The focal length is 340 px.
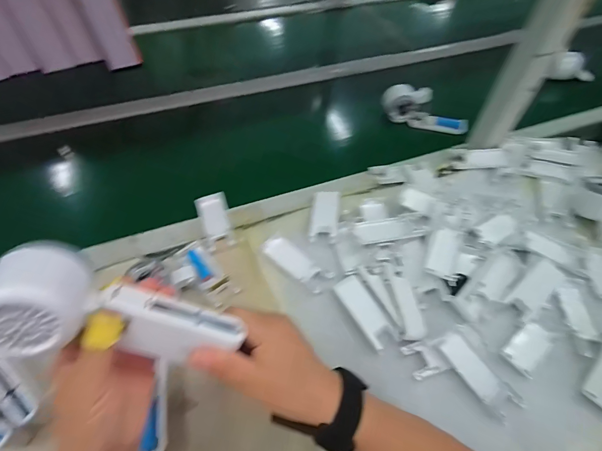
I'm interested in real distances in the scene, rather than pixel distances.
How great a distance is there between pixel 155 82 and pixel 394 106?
710 millimetres

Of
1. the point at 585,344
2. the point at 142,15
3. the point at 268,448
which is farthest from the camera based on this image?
the point at 142,15

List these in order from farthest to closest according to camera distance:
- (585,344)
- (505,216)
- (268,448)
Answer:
(505,216)
(585,344)
(268,448)

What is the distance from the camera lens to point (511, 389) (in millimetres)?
378

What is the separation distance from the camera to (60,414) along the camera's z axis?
22.9cm

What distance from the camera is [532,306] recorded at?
1.419 feet

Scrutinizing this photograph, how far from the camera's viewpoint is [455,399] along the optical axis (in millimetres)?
377

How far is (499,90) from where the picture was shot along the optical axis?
0.53 m

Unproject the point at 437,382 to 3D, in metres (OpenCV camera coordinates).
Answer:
(0.156, 0.180, 0.387)

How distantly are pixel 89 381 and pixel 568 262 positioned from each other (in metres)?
0.56

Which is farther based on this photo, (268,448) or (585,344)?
(585,344)

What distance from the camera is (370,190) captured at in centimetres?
54.5

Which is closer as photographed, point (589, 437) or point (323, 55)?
point (589, 437)

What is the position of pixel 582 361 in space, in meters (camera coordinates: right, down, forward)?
(0.328, 0.158, 0.394)

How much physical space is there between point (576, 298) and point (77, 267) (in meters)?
0.56

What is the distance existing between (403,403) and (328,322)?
0.404ft

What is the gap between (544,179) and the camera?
1.872 ft

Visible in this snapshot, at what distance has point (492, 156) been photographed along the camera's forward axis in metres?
0.58

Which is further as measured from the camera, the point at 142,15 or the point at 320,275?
the point at 142,15

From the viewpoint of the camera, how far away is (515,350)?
41.6 cm

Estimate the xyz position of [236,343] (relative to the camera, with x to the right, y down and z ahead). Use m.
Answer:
(-0.051, 0.093, 0.266)

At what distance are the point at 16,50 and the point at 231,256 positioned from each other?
27.11 inches

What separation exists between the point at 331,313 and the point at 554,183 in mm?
438
